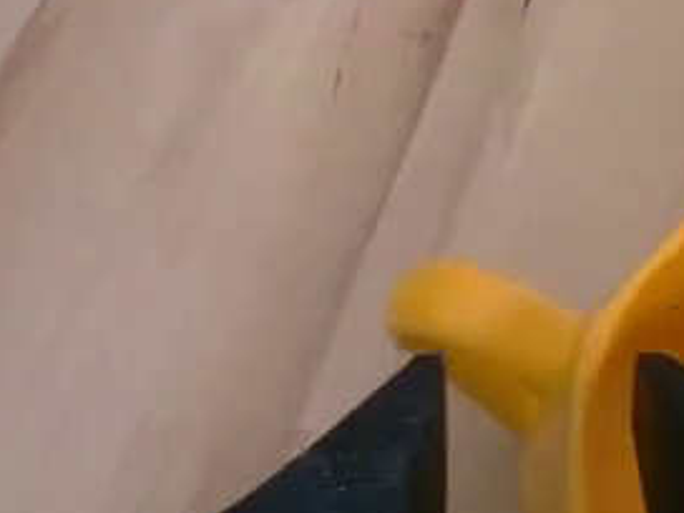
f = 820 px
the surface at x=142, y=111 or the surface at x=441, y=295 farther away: The surface at x=142, y=111.
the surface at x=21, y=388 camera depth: 25.7 centimetres.
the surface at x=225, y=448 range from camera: 24.8 centimetres.
